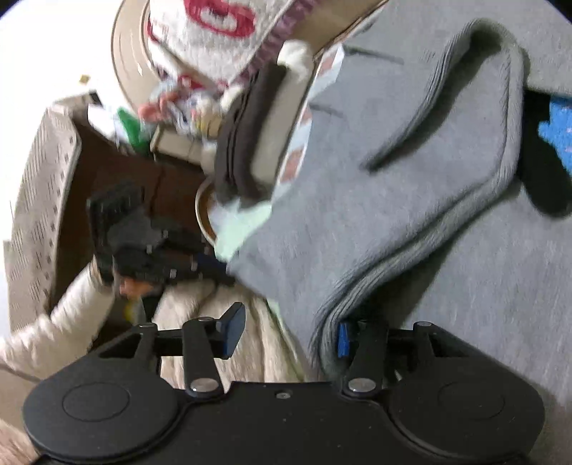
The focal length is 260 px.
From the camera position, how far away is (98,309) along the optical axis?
38.1cm

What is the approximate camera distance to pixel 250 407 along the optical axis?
0.052 metres

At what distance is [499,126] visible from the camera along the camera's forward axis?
0.368 feet

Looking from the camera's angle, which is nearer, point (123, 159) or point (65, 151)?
point (65, 151)

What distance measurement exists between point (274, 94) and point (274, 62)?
0.285ft

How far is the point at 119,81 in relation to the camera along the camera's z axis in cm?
100.7

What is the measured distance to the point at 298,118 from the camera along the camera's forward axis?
52.2cm

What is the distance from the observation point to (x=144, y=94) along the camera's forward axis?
1.071 meters

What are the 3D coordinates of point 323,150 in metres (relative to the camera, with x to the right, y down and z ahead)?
(0.055, -0.137, 0.351)

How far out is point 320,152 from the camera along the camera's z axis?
359mm

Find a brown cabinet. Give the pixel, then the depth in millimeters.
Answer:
(118, 171), 714 millimeters

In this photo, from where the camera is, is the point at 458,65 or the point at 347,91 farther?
the point at 347,91

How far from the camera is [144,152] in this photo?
0.931 meters

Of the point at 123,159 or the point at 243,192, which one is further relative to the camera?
the point at 123,159

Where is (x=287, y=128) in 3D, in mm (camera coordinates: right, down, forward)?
(7, -254, 524)

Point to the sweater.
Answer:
[411,186]

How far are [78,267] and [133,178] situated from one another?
0.368 m

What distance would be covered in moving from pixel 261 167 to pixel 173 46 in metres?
0.661

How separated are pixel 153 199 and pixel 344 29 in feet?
2.369
